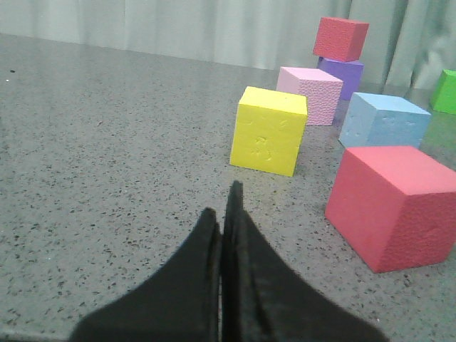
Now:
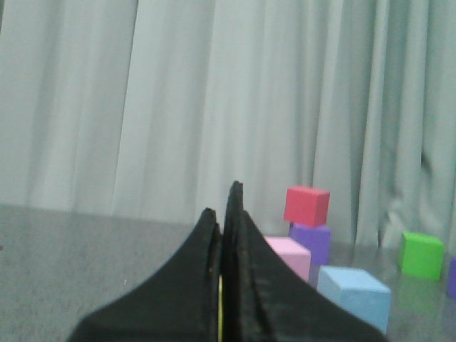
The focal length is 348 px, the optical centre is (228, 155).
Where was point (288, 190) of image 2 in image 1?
[322, 19]
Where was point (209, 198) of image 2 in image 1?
[230, 32]
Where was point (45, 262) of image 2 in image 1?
[61, 85]
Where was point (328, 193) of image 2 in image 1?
[367, 23]
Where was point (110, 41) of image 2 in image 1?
out of view
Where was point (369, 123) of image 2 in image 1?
out of view
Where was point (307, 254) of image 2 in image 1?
[338, 80]
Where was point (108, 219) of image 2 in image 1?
[122, 52]
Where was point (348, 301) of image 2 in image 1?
[382, 122]
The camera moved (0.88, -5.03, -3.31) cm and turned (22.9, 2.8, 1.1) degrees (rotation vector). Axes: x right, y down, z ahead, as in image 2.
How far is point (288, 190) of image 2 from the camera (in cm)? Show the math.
Same point in image 1: (322, 19)
Lens distortion: small
Corrected for the turn = (322, 19) rotated by (-22.9, -2.8, -1.1) degrees = (297, 164)
Disparity in y = 164 - 190 = -26 px
Pixels from centre = 164 - 155 = 9 px
Depth = (focal length × move down - pixels from centre × move ahead) / disparity = (348 × (-5.03) - 9 × (-3.31)) / (-26) = (-1750.44 - (-29.79)) / (-26) = -1720.65 / (-26) = 66.2 cm
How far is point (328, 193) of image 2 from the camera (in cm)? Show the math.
Same point in image 1: (367, 23)
Lens distortion: small
Corrected for the turn = (367, 23) rotated by (-22.9, -2.8, -1.1) degrees = (338, 167)
Disparity in y = 167 - 193 = -26 px
Pixels from centre = 167 - 155 = 12 px
Depth = (focal length × move down - pixels from centre × move ahead) / disparity = (348 × (-5.03) - 12 × (-3.31)) / (-26) = (-1750.44 - (-39.72)) / (-26) = -1710.72 / (-26) = 65.8 cm
